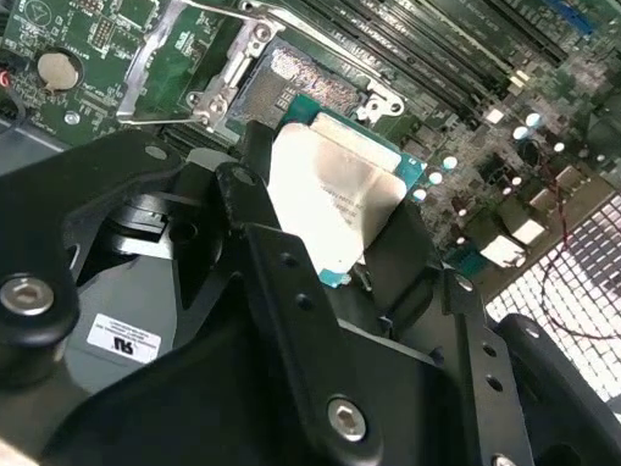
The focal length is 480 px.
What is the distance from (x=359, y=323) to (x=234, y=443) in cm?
26.6

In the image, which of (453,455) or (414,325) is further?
(414,325)

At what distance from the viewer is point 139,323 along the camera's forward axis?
0.720ft

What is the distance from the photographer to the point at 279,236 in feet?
0.304

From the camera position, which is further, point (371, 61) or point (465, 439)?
point (371, 61)

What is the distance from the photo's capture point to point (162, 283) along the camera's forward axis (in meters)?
0.244

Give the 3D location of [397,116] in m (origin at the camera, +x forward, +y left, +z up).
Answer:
(0.271, -0.049, 0.066)

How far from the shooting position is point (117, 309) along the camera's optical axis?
217 mm

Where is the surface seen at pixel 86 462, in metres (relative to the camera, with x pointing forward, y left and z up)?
(0.052, 0.024, -0.025)

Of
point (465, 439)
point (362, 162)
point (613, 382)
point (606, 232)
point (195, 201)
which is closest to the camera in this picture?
point (465, 439)

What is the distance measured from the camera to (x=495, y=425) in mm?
78

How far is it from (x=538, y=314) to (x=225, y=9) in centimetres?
22.9

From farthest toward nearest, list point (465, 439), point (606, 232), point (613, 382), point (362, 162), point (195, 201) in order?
point (606, 232) → point (613, 382) → point (362, 162) → point (195, 201) → point (465, 439)

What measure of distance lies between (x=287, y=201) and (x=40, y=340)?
94mm

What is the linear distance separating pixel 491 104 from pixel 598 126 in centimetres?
7.6

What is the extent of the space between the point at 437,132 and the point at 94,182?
0.750ft

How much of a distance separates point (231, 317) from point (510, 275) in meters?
0.260

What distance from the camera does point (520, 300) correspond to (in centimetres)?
29.0

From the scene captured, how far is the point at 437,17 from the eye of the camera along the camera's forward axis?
0.238 m

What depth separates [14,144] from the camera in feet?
0.814

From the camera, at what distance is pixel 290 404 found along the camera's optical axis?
6.3cm

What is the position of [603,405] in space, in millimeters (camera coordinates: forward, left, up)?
(99, -59, -34)

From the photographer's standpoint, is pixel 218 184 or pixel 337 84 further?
pixel 337 84
